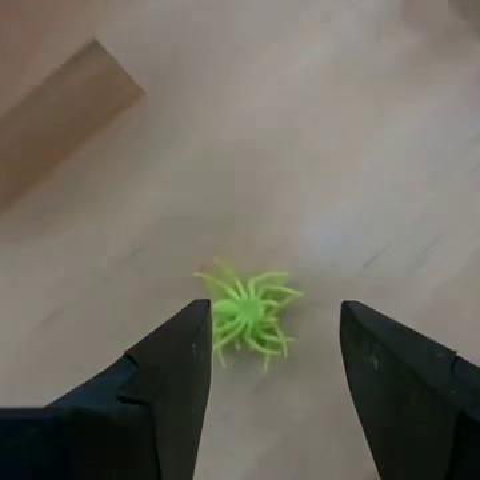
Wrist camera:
The straight-line distance between the gripper tips and the lime green spider is 0.026 m.
